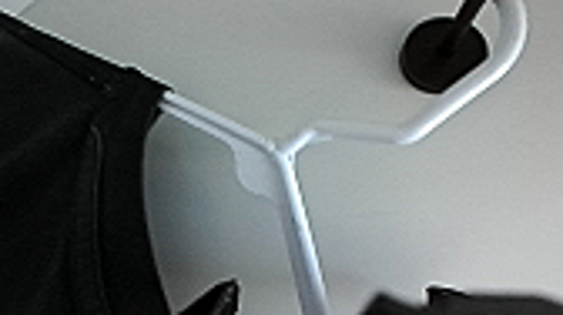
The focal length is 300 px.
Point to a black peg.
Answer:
(444,51)

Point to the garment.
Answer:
(58, 169)

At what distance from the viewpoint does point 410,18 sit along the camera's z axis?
0.690ft

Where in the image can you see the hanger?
(286, 159)
